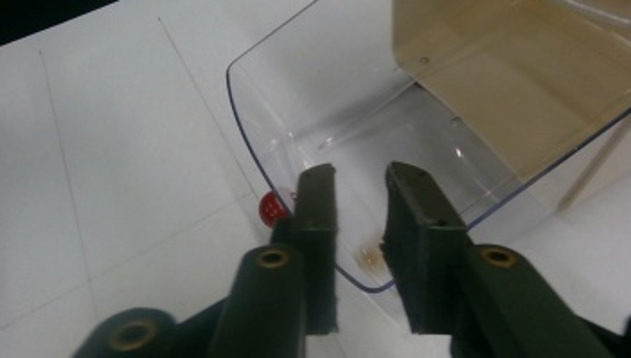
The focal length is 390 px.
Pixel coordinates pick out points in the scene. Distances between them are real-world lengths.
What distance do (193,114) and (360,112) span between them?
0.11m

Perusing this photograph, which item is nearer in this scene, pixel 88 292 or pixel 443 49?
pixel 88 292

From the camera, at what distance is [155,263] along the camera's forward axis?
19.6cm

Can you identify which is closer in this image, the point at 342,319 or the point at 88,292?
the point at 342,319

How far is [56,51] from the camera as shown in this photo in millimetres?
309

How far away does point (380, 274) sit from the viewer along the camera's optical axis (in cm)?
17.3

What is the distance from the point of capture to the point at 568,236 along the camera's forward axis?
0.17 m

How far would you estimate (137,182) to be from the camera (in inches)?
8.87

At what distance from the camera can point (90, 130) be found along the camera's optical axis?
0.837 ft

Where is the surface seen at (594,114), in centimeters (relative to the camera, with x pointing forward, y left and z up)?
(17.8, -13.1, 3.0)

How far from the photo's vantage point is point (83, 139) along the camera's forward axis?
0.25 metres

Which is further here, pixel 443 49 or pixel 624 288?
pixel 443 49

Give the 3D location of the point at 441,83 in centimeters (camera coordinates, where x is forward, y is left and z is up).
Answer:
(20.8, -6.8, 5.1)

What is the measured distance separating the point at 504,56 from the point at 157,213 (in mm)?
206

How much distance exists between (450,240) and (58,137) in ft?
0.88

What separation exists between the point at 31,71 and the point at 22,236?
0.15 meters

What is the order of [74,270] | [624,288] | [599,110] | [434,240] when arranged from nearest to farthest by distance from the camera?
1. [434,240]
2. [624,288]
3. [599,110]
4. [74,270]

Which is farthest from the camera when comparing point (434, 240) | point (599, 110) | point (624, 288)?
point (599, 110)

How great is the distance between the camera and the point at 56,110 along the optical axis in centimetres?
27.0

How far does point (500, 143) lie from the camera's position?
0.18 m

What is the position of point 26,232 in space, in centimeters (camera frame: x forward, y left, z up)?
(21.9, 15.9, -3.0)

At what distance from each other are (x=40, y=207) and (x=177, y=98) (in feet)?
0.33

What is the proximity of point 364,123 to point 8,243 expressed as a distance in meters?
0.21
